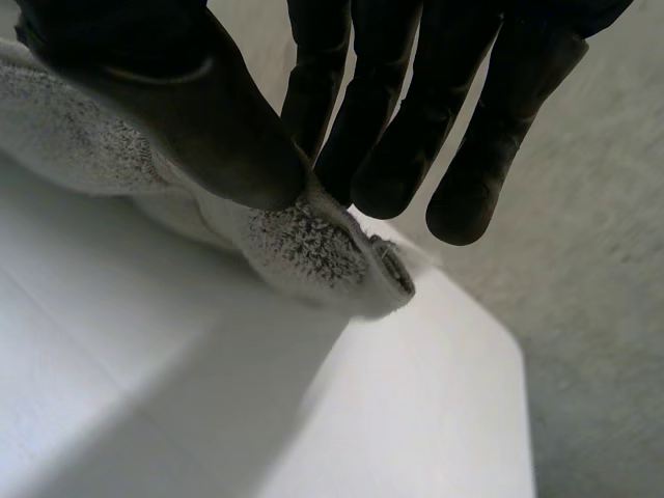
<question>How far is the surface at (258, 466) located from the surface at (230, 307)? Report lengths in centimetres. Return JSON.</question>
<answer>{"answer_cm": 12.1}</answer>
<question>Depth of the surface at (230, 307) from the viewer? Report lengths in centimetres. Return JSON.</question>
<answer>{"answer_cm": 33.2}</answer>
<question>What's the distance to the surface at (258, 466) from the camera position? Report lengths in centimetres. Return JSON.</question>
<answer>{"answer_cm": 26.0}</answer>
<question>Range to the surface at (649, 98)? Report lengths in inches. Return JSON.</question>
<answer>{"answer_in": 21.3}</answer>
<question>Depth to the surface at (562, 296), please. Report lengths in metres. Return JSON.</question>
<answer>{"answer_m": 0.660}</answer>
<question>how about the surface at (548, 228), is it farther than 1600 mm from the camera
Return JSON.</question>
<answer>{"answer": false}</answer>
